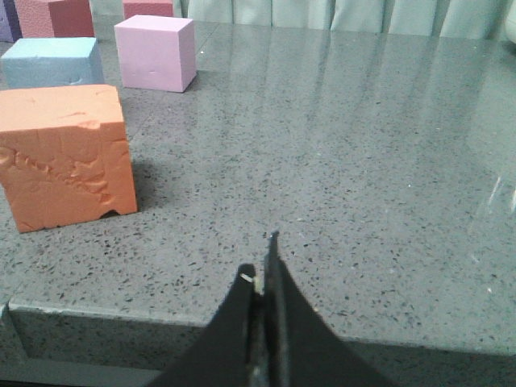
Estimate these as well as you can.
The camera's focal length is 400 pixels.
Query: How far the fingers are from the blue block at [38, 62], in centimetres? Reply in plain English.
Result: The distance separating the blue block at [38, 62] from the fingertips is 26.8 centimetres.
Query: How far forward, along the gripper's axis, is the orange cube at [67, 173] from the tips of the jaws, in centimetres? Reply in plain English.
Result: To be level with the orange cube at [67, 173], the gripper must still advance 9.8 centimetres.
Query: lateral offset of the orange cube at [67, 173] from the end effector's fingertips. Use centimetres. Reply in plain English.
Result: The arm's lateral step to align the jaws with the orange cube at [67, 173] is 10.2 centimetres to the left.
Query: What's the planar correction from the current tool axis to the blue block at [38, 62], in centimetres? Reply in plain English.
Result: In gripper coordinates, pointing the fingers straight at the blue block at [38, 62] calls for a shift of 16.3 centimetres to the left and 5.1 centimetres up.
